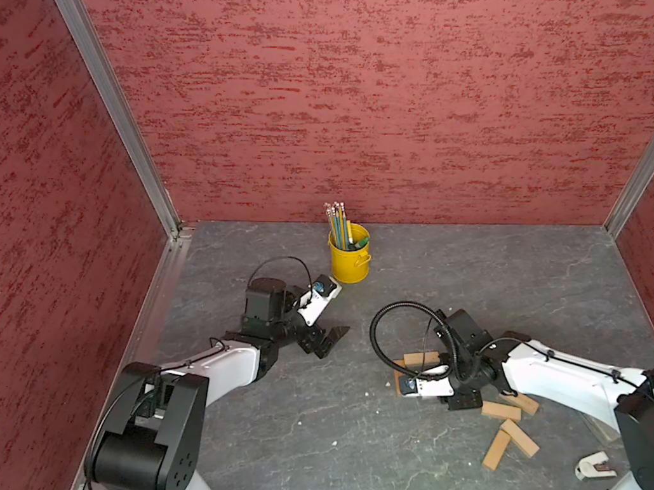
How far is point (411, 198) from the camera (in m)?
1.199
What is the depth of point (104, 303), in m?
0.961
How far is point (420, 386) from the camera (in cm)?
79.8
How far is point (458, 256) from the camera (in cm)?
118.2
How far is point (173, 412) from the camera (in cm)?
47.6
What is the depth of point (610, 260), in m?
1.177
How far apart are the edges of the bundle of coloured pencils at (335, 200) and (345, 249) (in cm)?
11.2
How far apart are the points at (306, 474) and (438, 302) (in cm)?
47.4
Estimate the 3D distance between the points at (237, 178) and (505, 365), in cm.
81.9
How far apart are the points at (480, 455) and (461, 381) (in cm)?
19.2
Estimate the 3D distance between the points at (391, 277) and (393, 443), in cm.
40.6
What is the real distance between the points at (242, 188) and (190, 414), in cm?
80.1
